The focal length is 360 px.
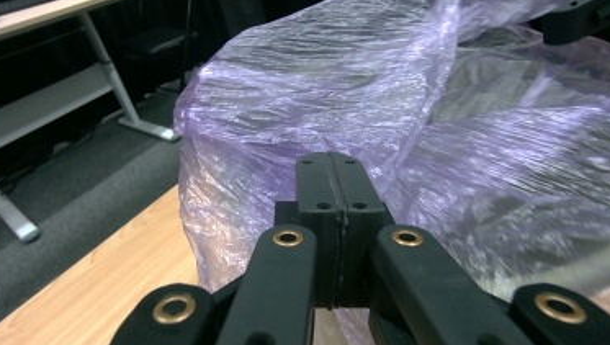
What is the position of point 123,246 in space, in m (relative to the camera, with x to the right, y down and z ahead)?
(-0.220, 0.089, 0.422)

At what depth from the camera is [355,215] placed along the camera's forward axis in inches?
3.29

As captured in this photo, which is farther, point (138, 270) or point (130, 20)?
point (130, 20)

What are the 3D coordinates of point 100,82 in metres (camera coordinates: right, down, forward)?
(-1.082, -0.476, 1.852)

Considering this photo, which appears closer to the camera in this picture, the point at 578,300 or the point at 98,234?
the point at 578,300

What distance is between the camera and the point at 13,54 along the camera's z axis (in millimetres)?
1584

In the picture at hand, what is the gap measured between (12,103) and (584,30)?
203.3 cm

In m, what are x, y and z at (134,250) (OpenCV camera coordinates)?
(-0.202, 0.093, 0.414)

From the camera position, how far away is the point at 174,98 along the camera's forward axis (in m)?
2.22

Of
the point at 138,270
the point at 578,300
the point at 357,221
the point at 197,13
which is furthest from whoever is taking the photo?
the point at 197,13

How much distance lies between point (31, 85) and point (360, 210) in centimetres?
212.2

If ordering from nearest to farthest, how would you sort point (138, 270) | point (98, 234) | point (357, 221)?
point (357, 221), point (138, 270), point (98, 234)

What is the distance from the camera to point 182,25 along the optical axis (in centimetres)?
225.7

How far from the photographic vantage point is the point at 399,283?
2.59 inches

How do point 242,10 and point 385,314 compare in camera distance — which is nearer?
point 385,314

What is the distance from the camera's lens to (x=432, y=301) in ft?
0.19

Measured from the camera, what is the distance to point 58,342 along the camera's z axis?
0.33 metres

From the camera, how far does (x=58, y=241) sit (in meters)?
1.37

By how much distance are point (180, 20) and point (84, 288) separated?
2.24 meters

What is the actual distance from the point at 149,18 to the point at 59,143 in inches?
35.10

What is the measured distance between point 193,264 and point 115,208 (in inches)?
50.83

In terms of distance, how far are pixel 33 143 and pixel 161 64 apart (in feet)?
2.77

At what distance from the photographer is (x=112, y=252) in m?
0.42
